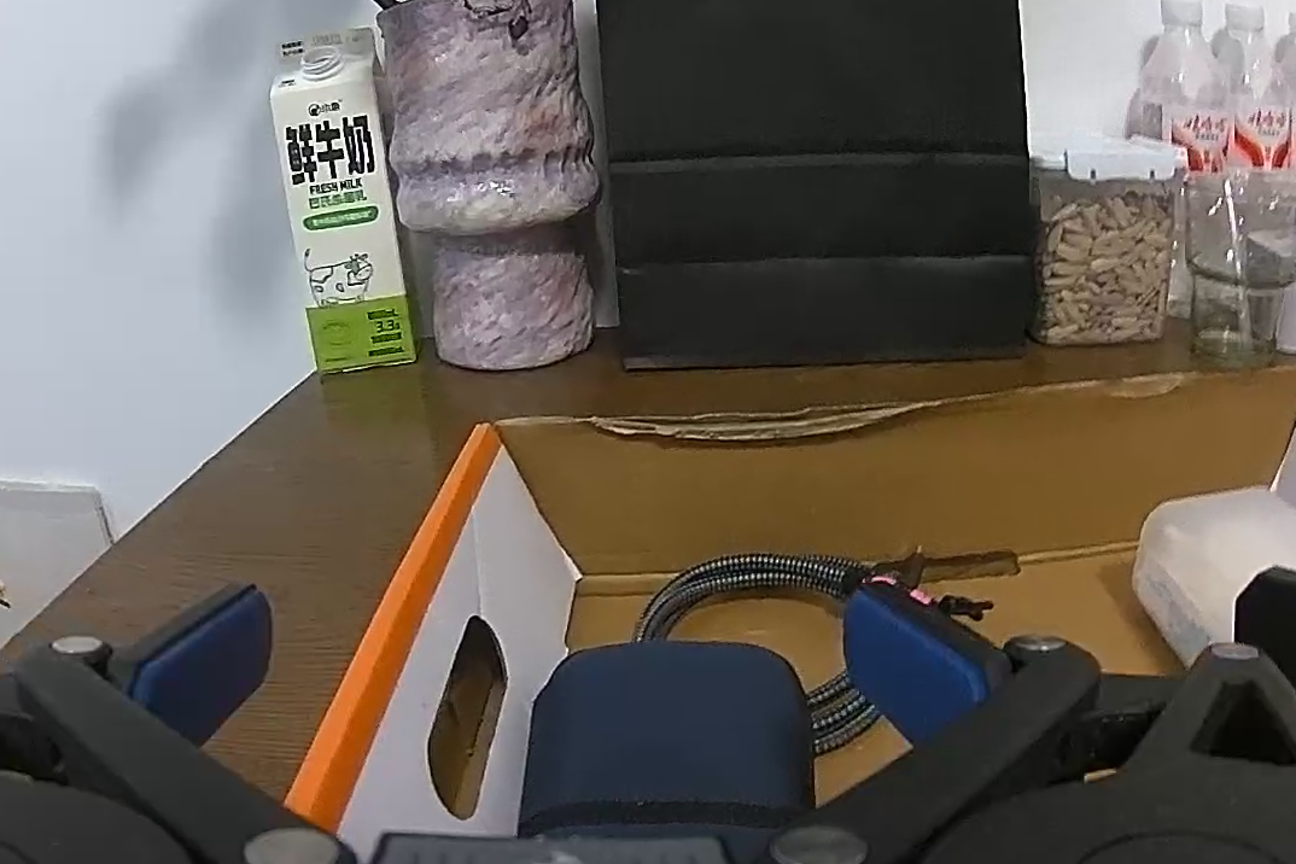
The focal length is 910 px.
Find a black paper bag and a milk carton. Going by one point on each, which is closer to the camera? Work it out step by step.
Black paper bag: pixel (810, 19), depth ≈ 48.4 cm
Milk carton: pixel (327, 128), depth ≈ 57.5 cm
Depths: 48.4 < 57.5
Answer: black paper bag
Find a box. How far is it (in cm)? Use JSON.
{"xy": [542, 548], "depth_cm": 31.0}
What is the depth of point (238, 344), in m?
0.76
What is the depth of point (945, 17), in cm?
46.1
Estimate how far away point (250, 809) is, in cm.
6.4
